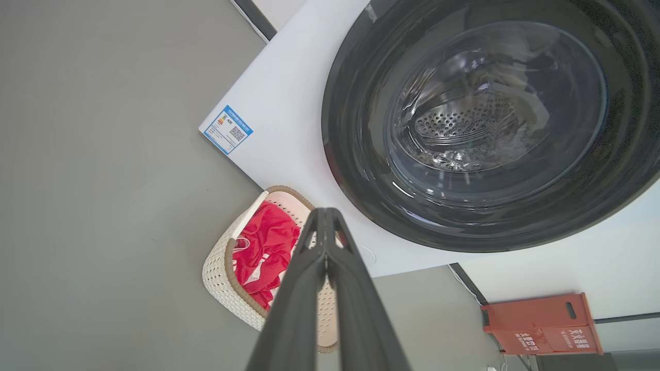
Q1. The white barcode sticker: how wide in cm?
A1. Best guess: 7.0 cm.

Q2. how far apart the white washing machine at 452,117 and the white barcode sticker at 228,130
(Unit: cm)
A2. Best guess: 44.5 cm.

